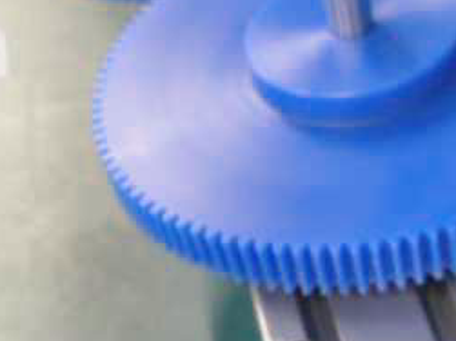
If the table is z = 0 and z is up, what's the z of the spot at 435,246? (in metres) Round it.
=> Approx. 0.05 m
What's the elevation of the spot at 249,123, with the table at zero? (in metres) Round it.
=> Approx. 0.05 m
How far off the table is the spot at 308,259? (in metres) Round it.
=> Approx. 0.05 m
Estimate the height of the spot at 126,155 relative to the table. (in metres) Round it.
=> Approx. 0.05 m
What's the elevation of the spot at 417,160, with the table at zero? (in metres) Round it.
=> Approx. 0.05 m
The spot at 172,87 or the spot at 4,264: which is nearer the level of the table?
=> The spot at 4,264
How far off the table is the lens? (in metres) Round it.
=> Approx. 0.25 m
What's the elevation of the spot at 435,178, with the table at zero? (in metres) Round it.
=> Approx. 0.05 m
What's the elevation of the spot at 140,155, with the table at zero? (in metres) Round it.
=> Approx. 0.05 m
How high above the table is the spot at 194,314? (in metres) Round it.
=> Approx. 0.00 m
